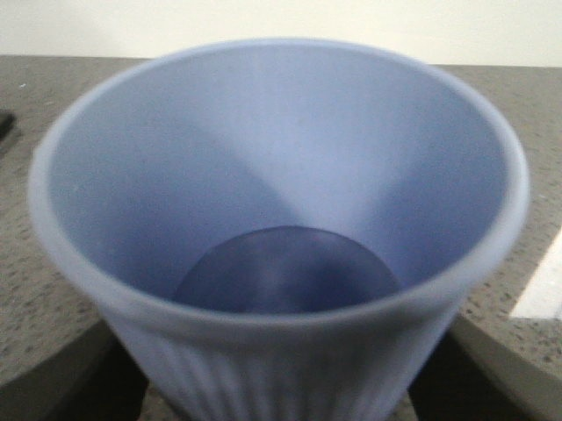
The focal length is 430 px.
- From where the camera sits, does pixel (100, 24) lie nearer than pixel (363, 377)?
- no
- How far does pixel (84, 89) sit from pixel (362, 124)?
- 0.282 m
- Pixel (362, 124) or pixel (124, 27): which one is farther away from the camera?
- pixel (124, 27)
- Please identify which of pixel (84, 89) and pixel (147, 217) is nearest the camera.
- pixel (147, 217)
